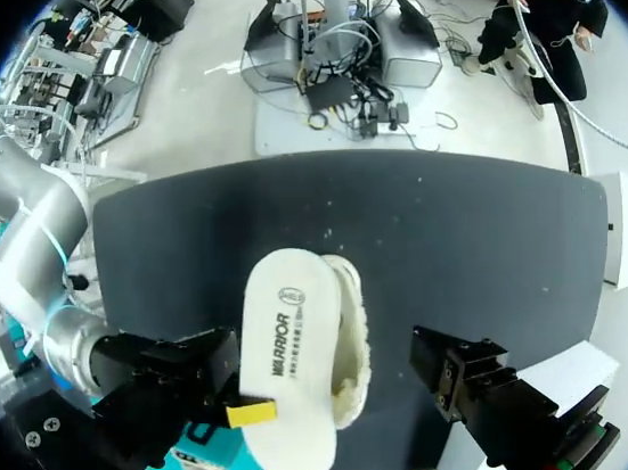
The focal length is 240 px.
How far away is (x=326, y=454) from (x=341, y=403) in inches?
2.59

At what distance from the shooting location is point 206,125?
1105 millimetres

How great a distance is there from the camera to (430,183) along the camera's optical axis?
0.287 metres

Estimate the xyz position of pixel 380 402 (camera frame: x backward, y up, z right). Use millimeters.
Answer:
(-316, -275, 107)

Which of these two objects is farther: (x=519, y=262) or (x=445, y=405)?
(x=519, y=262)

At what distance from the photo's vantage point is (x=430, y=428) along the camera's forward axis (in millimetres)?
305

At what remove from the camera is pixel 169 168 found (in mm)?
1161

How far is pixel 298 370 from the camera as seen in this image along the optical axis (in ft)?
0.500

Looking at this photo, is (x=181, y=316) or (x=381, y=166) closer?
(x=381, y=166)

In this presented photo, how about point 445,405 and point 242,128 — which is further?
point 242,128

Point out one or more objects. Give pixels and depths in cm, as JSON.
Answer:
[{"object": "insole", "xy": [276, 356], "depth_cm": 15.4}]

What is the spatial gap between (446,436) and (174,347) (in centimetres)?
53.4

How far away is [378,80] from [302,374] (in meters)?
1.079

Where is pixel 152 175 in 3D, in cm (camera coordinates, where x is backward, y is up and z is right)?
(-118.8, 37.0, -97.8)

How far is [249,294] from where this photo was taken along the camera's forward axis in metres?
0.155

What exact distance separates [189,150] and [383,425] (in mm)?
1392

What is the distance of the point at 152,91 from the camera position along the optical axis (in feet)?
3.833

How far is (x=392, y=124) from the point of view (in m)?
0.852
